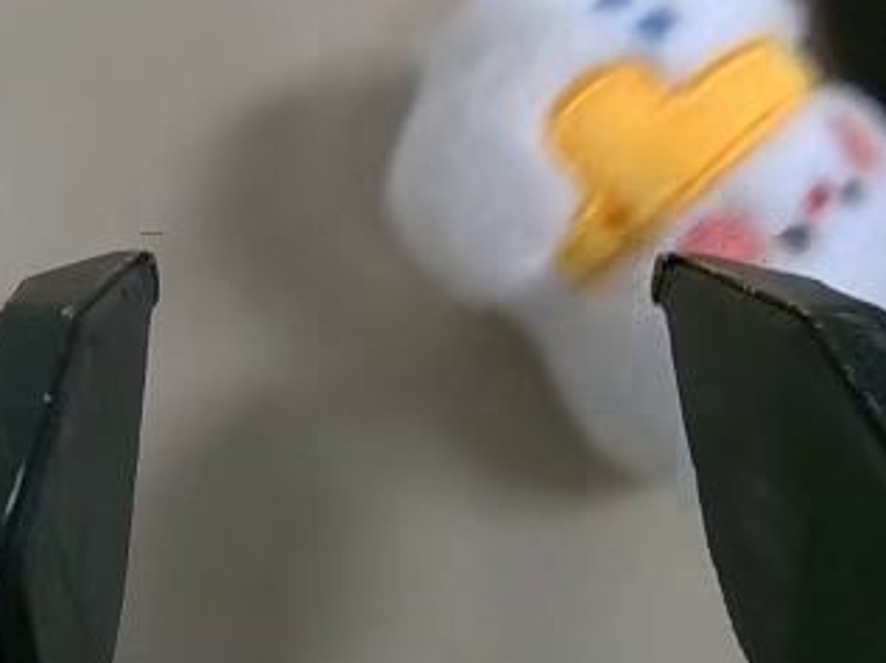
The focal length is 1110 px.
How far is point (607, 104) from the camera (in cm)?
12.0
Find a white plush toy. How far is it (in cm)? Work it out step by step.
Pixel: (627, 107)
Edges: (515, 320), (819, 79)
Size in the image = sqrt((819 - 515)^2 + (320 - 79)^2) = 388 px
Actual size: about 4.5 cm
Depth = focal length * actual size / size in the image = 1110 * 4.5 / 388 = 12.9 cm
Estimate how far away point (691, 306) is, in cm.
11.3
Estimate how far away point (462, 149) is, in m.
0.125
